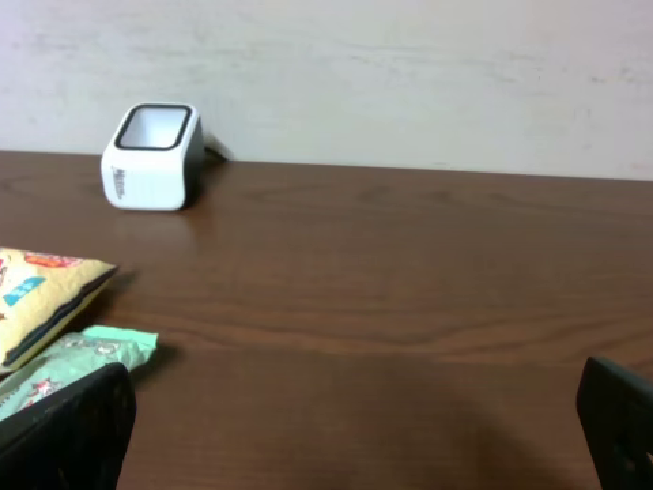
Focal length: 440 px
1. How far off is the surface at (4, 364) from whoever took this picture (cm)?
26.4 centimetres.
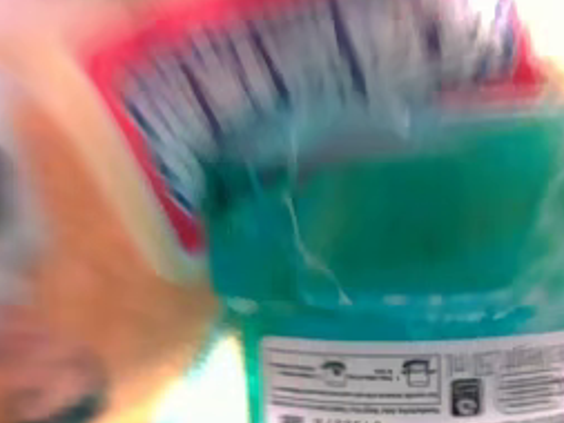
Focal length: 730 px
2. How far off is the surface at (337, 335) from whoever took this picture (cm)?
12.3 centimetres.
